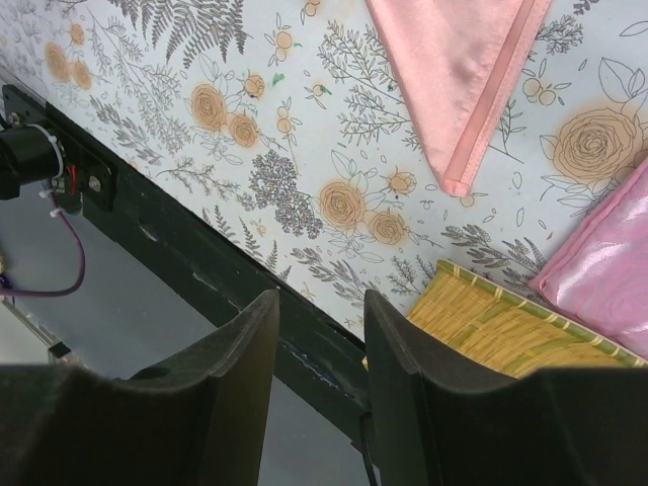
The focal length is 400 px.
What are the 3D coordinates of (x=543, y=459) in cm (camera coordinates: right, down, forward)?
(1.8, 1.8, 3.3)

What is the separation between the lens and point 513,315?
10.18 inches

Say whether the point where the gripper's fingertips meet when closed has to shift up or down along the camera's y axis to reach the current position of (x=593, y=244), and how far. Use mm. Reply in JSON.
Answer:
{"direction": "up", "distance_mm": 21}

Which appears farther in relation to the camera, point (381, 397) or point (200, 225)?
point (200, 225)

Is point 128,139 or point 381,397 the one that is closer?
point 381,397

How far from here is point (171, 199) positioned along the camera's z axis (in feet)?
1.39

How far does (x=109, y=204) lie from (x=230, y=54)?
26.8 centimetres

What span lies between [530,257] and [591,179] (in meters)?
0.06

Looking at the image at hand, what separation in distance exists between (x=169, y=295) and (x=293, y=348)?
0.614 feet

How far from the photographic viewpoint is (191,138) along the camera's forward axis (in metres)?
0.37

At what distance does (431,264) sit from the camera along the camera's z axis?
0.992 ft

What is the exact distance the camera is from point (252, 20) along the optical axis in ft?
0.96

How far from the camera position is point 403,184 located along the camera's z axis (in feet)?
0.94

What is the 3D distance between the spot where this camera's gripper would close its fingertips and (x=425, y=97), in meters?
0.16

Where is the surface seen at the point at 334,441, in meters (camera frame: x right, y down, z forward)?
(0.012, 0.226, 0.460)

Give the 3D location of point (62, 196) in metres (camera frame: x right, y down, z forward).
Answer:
(-0.356, -0.068, 0.534)

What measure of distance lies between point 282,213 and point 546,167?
207 millimetres

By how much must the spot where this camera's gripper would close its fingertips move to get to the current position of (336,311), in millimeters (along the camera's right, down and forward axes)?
(13, 40, 222)

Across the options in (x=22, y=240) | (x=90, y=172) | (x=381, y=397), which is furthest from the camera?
(x=22, y=240)

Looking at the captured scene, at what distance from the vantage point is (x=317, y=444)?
480mm

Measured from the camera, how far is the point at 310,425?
47.0cm

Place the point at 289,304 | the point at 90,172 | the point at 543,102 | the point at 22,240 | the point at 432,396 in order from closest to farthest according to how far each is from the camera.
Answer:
the point at 432,396
the point at 543,102
the point at 289,304
the point at 90,172
the point at 22,240

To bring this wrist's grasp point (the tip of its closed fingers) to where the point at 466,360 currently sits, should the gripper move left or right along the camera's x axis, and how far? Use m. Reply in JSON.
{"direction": "right", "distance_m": 0.031}

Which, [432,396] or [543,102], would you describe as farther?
[543,102]

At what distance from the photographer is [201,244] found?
0.43 m

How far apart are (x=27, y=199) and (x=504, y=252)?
2.167ft

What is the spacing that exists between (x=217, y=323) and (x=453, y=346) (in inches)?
11.25
